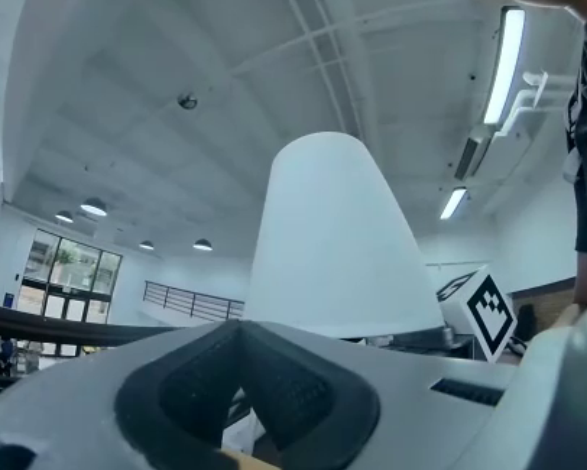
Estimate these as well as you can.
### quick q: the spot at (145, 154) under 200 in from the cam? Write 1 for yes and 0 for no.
1

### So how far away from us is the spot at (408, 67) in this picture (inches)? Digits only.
80

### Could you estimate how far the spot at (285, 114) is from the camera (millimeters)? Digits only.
2918

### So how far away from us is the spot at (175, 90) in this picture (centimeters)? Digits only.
235

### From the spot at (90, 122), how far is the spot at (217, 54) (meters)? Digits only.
2.88

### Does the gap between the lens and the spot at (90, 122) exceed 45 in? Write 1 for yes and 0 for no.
1

